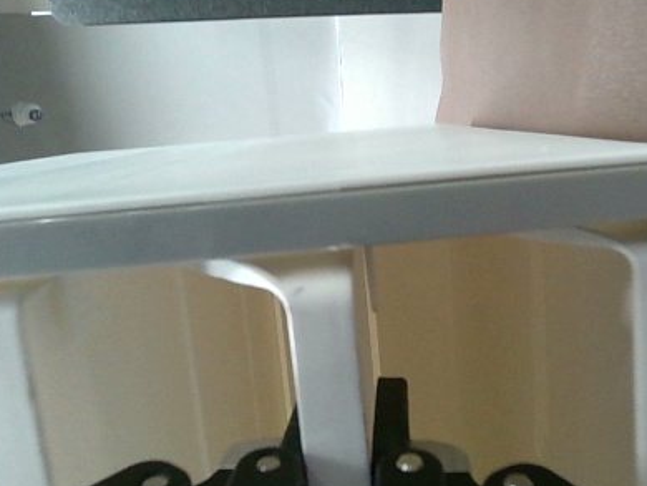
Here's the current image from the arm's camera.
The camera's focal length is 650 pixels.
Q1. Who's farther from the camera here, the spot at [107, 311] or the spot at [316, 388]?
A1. spot at [107, 311]

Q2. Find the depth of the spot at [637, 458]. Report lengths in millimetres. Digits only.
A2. 136

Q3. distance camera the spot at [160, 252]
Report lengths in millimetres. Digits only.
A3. 121

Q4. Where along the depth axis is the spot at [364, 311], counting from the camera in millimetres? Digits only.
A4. 130

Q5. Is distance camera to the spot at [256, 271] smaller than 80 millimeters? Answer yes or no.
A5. No.

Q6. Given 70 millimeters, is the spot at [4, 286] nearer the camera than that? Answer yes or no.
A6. No.

